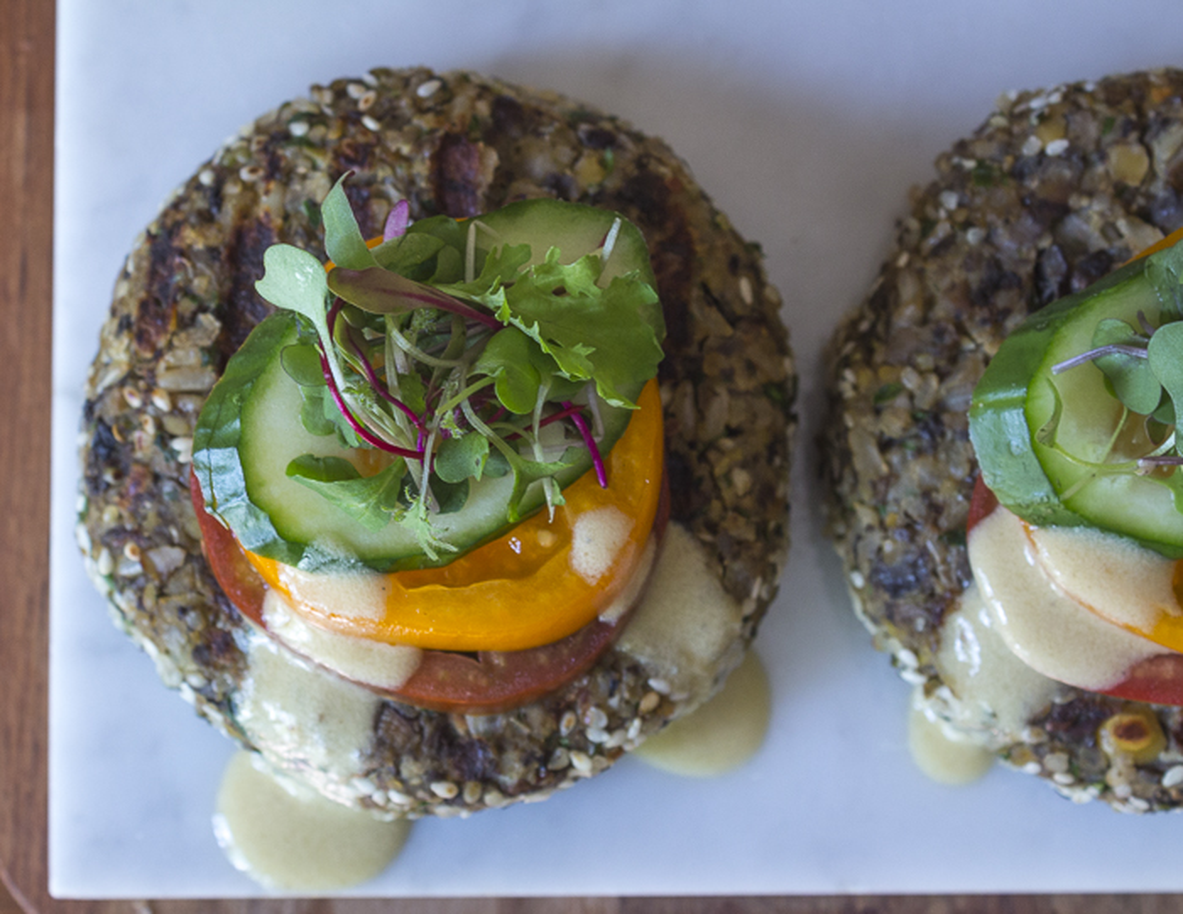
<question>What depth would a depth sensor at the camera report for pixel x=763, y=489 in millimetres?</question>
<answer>230 mm</answer>
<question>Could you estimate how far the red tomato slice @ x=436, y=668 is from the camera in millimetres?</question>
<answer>209 mm</answer>
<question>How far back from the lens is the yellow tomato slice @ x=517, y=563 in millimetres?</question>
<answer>198 mm</answer>
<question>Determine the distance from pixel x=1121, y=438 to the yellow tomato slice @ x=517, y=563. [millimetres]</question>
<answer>77 mm</answer>
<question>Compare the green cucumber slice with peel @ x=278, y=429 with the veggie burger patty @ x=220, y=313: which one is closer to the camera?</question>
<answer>the green cucumber slice with peel</answer>
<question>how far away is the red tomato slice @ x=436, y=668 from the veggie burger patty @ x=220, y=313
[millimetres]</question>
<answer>61 mm</answer>
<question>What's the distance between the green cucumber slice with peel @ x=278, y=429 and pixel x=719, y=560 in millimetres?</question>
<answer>70 mm</answer>
